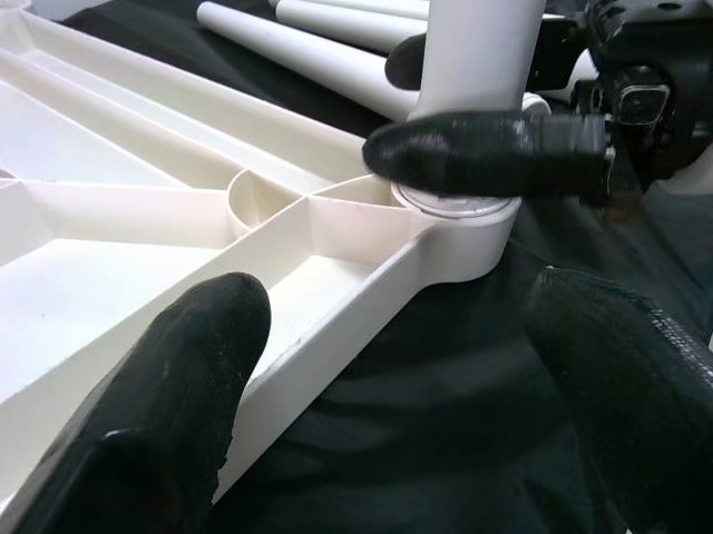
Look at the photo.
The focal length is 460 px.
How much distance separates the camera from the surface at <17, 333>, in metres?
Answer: Approximately 0.167 metres
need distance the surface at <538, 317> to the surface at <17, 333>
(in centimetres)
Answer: Approximately 18.4 centimetres
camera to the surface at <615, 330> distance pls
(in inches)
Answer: Approximately 2.8 inches
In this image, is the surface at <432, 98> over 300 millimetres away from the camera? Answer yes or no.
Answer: No
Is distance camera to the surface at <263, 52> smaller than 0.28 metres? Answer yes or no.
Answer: No
